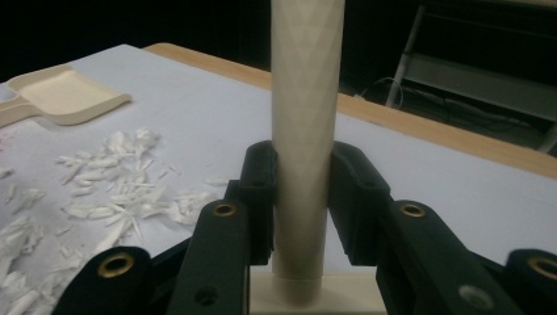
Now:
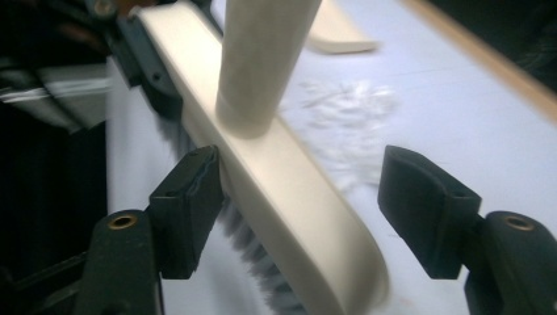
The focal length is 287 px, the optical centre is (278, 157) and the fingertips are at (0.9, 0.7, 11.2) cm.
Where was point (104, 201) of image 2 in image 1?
out of view
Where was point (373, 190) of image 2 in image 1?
[155, 220]
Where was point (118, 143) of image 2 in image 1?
out of view
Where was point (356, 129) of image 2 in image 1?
[123, 176]
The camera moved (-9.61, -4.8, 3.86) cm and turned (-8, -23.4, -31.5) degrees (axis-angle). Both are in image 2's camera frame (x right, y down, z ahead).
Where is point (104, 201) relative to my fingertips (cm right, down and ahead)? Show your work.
Same point in image 1: out of view, so can't triangulate
Depth ~ 29.5 cm
Right of the camera = (x - centre x) * depth / focal length = (104 - 278) * 29.5 / 287 = -17.9 cm
Down from the camera = (y - centre y) * depth / focal length = (201 - 157) * 29.5 / 287 = 4.5 cm
From the fingertips = (right, down, depth) - fingertips = (-17.9, 4.5, 29.5) - (0.9, 0.7, 11.2) = (-18.8, 3.8, 18.3) cm
Between the fingers? no
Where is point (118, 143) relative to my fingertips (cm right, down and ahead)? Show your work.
Same point in image 1: out of view, so can't triangulate
Depth ~ 26.0 cm
Right of the camera = (x - centre x) * depth / focal length = (118 - 278) * 26.0 / 287 = -14.5 cm
Down from the camera = (y - centre y) * depth / focal length = (143 - 157) * 26.0 / 287 = -1.3 cm
From the fingertips = (right, down, depth) - fingertips = (-14.5, -1.3, 26.0) - (0.9, 0.7, 11.2) = (-15.4, -2.0, 14.8) cm
Between the fingers? no
